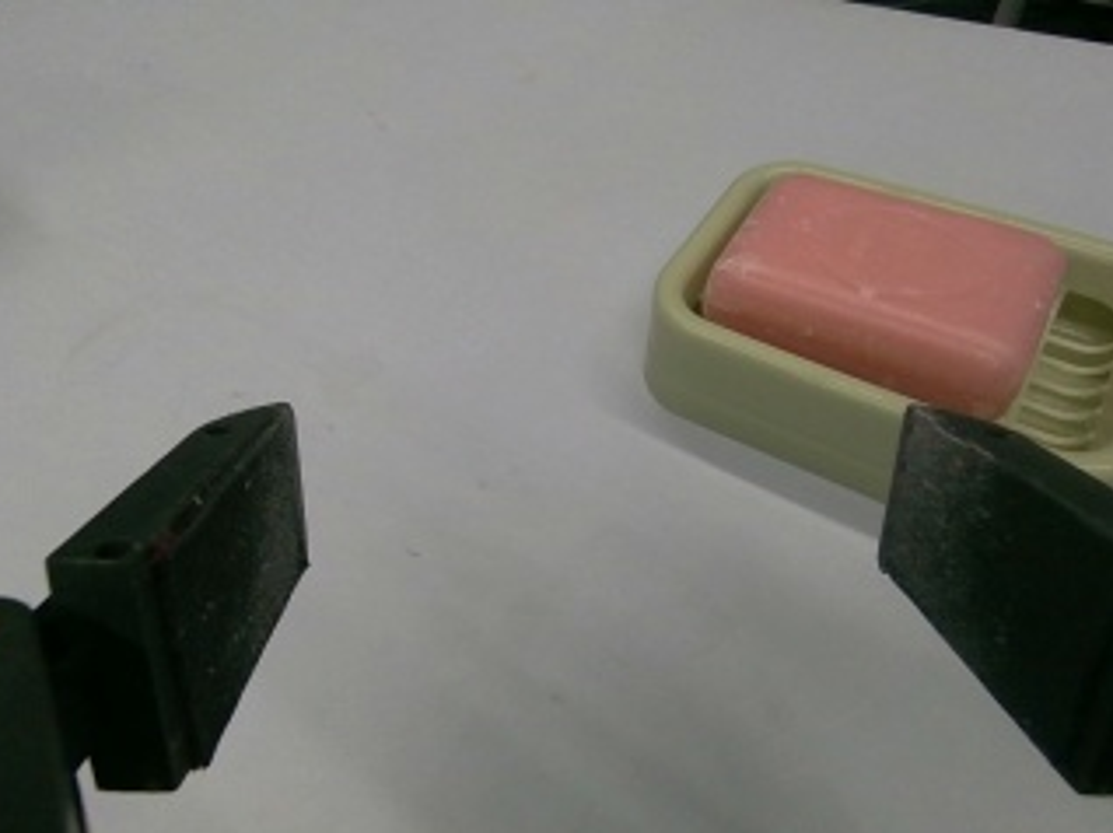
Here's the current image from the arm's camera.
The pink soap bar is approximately 7.3 cm in width.
